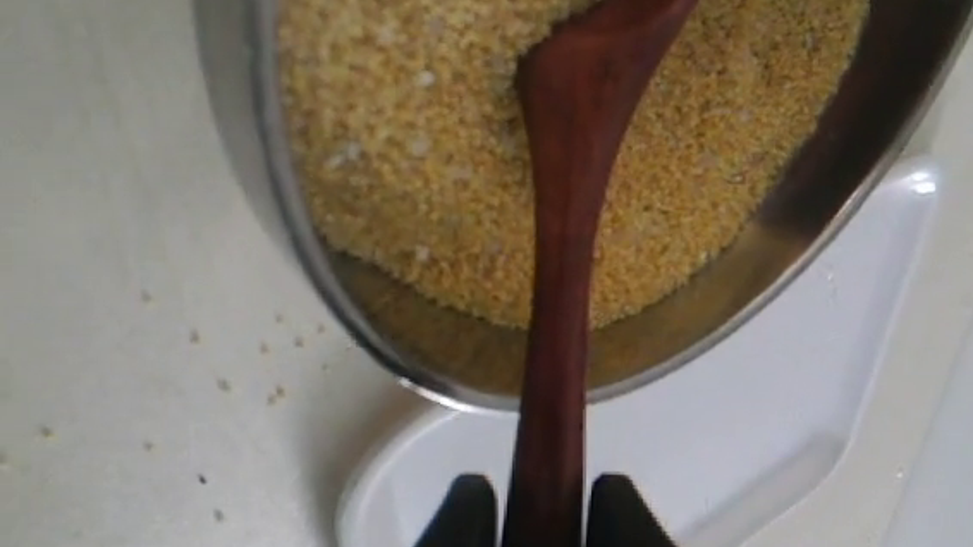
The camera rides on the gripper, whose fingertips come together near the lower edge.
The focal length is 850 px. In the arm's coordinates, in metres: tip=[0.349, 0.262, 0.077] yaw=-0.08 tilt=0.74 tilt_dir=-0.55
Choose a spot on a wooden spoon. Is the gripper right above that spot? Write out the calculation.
Wooden spoon: at (581, 81)
Going straight down, the gripper lands at: (273, 257)
Offset right in the picture ≈ 0.026 m
Offset up in the picture ≈ 0.052 m
Picture right, in the arm's axes = (cos(yaw), sin(yaw)) = (cos(-0.08), sin(-0.08)) = (0.997, -0.080)
Picture up, in the arm's axes = (-sin(yaw), cos(yaw)) = (0.080, 0.997)
Move = offset right · picture right + offset up · picture up = 0.026 · (0.997, -0.080) + 0.052 · (0.080, 0.997) = (0.030, 0.050) m
Goal = tip + move = (0.349, 0.262) + (0.030, 0.050) = (0.379, 0.312) m
Distance to move = √(0.030² + 0.050²) = 0.058 m
Lined up (within 0.02 m)? 0.058 ≥ 0.02, so no
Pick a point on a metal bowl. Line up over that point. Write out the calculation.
Metal bowl: at (459, 360)
Going straight down, the gripper lands at: (273, 257)
Offset right in the picture ≈ 0.003 m
Offset up in the picture ≈ 0.015 m, ignoring height (the point only appears below the landing spot because of the viewpoint)
Picture right, in the arm's axes = (cos(yaw), sin(yaw)) = (cos(-0.08), sin(-0.08)) = (0.997, -0.080)
Picture up, in the arm's axes = (-sin(yaw), cos(yaw)) = (0.080, 0.997)
Move = offset right · picture right + offset up · picture up = 0.003 · (0.997, -0.080) + 0.015 · (0.080, 0.997) = (0.004, 0.015) m
Goal = tip + move = (0.349, 0.262) + (0.004, 0.015) = (0.353, 0.277) m
Distance to move = √(0.004² + 0.015²) = 0.016 m
Lined up before moving (within 0.02 m)? 0.016 < 0.02, so yes
